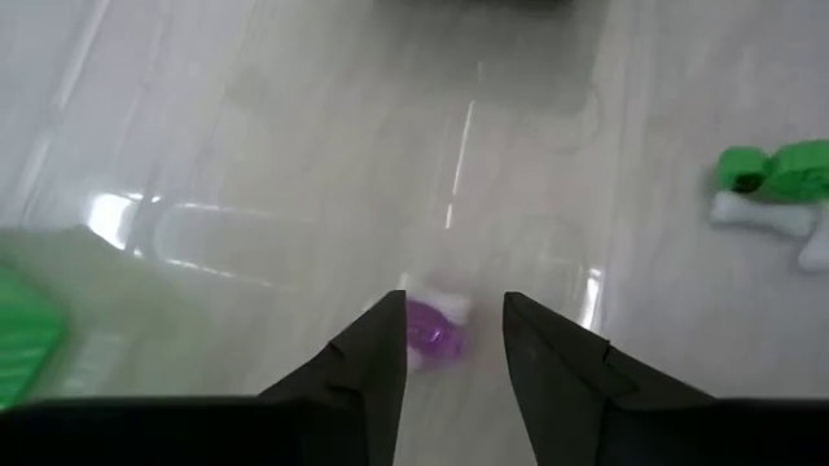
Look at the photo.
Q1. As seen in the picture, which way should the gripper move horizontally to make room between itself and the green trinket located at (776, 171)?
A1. Left.

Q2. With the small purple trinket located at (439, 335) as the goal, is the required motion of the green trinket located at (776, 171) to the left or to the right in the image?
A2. Left.

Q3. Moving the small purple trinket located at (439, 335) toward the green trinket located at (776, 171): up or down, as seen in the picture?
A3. Up.

